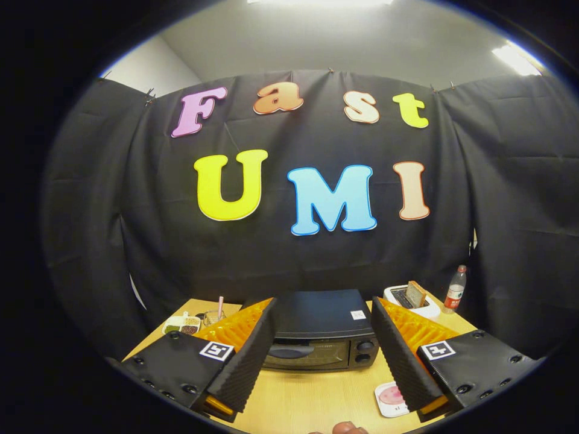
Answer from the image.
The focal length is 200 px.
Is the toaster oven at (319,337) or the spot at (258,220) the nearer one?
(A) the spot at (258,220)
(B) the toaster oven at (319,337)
B
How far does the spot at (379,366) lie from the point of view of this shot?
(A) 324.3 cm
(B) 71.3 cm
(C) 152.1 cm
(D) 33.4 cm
D
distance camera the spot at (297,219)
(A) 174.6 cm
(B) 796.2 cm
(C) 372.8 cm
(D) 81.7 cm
D
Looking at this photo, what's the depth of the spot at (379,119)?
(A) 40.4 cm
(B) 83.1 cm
B
